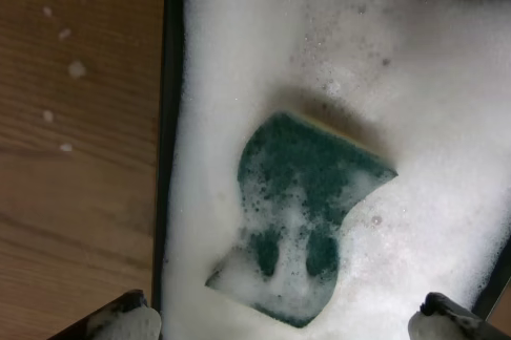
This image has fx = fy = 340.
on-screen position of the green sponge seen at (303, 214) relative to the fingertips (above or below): Above.
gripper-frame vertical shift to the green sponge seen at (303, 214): 3cm down.
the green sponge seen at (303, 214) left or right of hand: Right.
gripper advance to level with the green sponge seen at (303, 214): 10cm.
